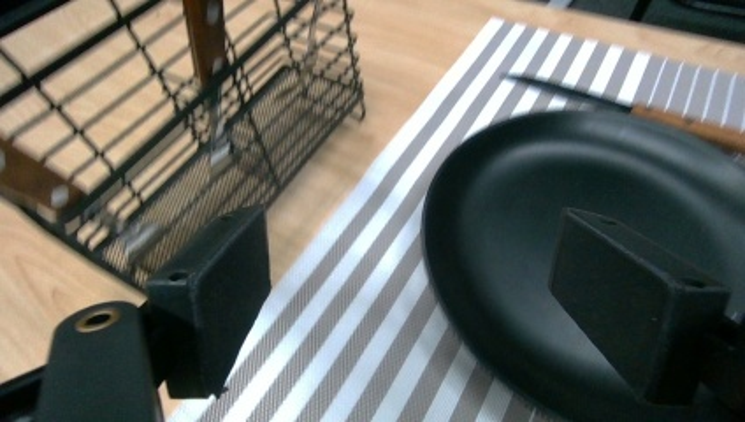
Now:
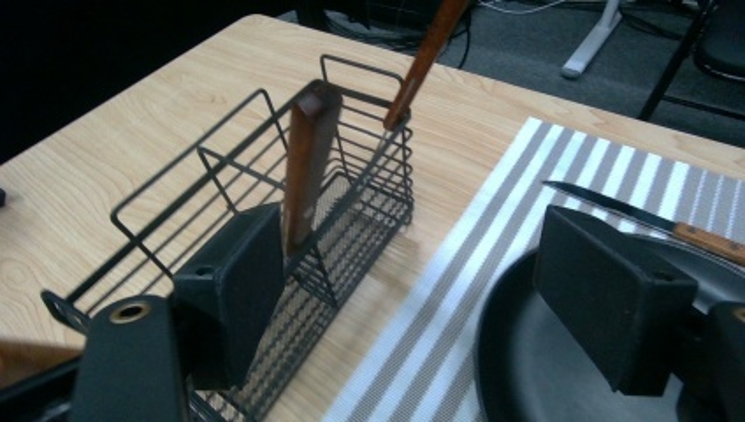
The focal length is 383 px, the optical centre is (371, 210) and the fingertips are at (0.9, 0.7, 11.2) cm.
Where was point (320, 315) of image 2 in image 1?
[262, 196]
